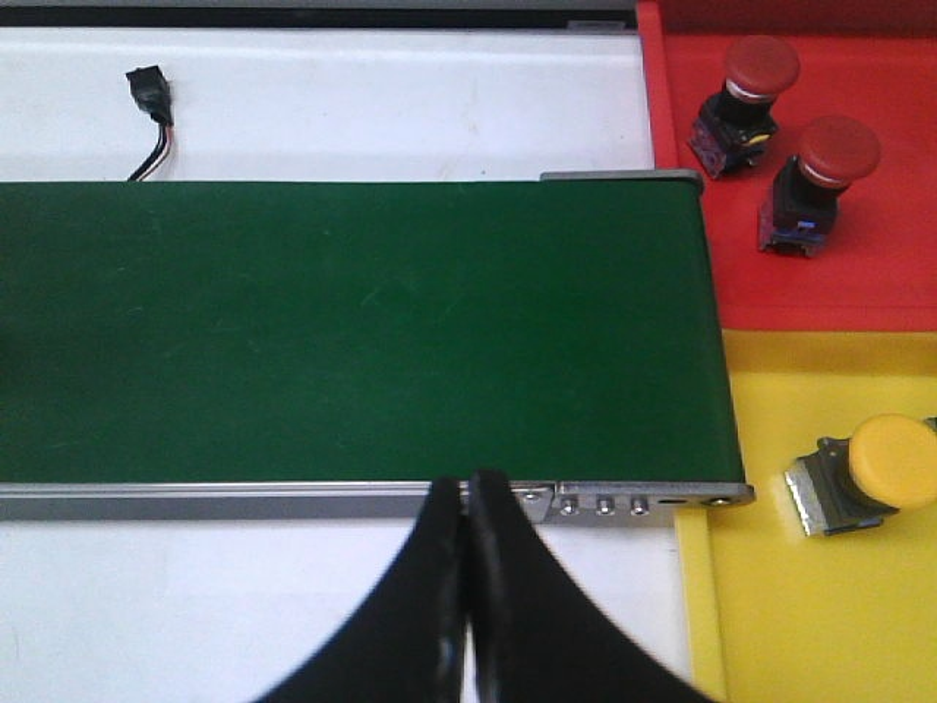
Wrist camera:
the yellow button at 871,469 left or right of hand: Right.
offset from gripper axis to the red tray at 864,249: Right 8.7 inches; down 1.1 inches.
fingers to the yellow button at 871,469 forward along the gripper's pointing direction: 5.9 inches.
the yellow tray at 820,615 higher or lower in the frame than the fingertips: Lower.
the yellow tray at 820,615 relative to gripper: Right 6.2 inches; down 6.5 inches; forward 6.6 inches.
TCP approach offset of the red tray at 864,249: 12.0 inches.
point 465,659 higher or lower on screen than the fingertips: Lower.
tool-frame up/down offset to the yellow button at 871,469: Down 3.1 inches.
